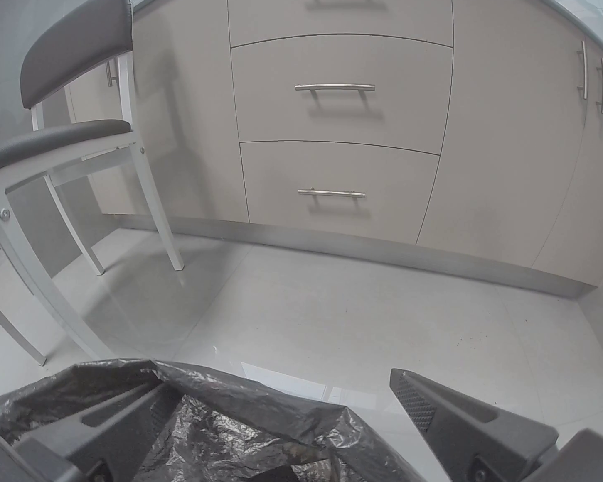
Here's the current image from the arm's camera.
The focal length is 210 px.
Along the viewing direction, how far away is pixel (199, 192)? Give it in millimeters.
Around 592 millimeters
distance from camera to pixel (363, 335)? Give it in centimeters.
Around 41.9 centimeters
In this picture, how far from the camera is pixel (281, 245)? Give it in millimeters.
Around 701 millimeters
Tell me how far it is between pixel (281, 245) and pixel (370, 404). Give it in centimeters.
Around 51.6 centimeters
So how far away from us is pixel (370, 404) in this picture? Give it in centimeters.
Around 29.6 centimeters
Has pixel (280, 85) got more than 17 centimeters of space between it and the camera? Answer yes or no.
Yes
